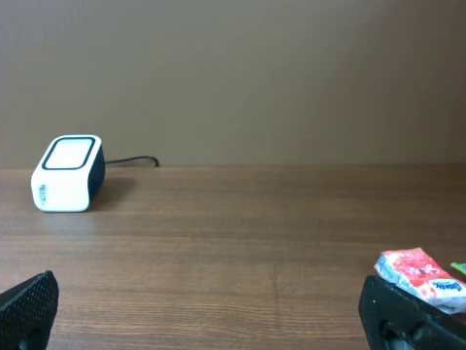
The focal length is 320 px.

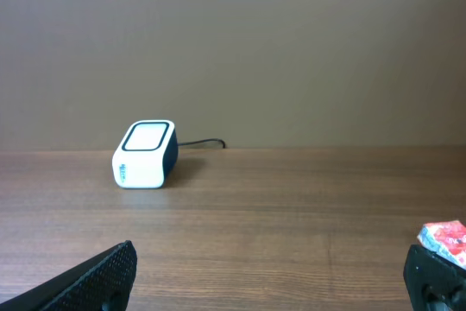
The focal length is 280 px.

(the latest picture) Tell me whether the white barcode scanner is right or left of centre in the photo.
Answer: left
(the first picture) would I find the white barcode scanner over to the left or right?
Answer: left
